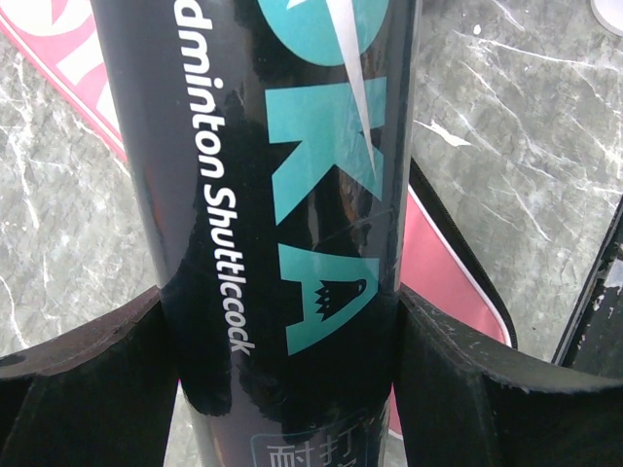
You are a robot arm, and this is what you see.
- Quick one: depth of the surface at x=340, y=219? Answer in a sentence.
- The photo places the surface at x=340, y=219 at a depth of 3.3 in.
- The surface at x=102, y=280 vs the surface at x=240, y=295, which is nearer the lens? Answer in a sentence.
- The surface at x=102, y=280 and the surface at x=240, y=295 differ in depth, and the closer of them is the surface at x=240, y=295.
- does the surface at x=558, y=163 sit further than 7 in away from the lens
Answer yes or no.
- yes
- Of the surface at x=105, y=144 and the surface at x=310, y=373, which sits deeper in the scene? Answer in a sentence.
- In terms of distance to the camera, between the surface at x=105, y=144 and the surface at x=310, y=373 the larger belongs to the surface at x=105, y=144.
- how far between the surface at x=105, y=144 and the surface at x=340, y=219
Answer in a sentence.
- The Euclidean distance from the surface at x=105, y=144 to the surface at x=340, y=219 measures 11.7 in.
- how far apart the surface at x=558, y=163 and the surface at x=310, y=373
Answer in a sentence.
- Taking depth into account, the surface at x=558, y=163 and the surface at x=310, y=373 are 10.4 in apart.
- Give me the direct distance from the surface at x=102, y=280 to the surface at x=314, y=245. Answer in a sentence.
- From the surface at x=102, y=280 to the surface at x=314, y=245 it is 10.6 in.
